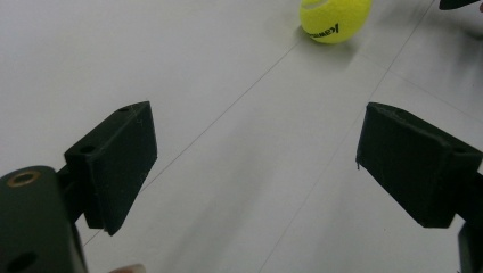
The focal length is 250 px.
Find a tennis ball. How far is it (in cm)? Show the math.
Location: (333, 18)
Opposite edges: (301, 21), (365, 21)
Span in pixels = 365 - 301 = 64 px
Actual span ≈ 5.9 cm
Depth = focal length · actual span / span in pixels = 250 · 5.9 / 64 = 23.0 cm
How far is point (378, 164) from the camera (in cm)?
8.9
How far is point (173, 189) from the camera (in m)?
0.17
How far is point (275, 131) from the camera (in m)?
0.20
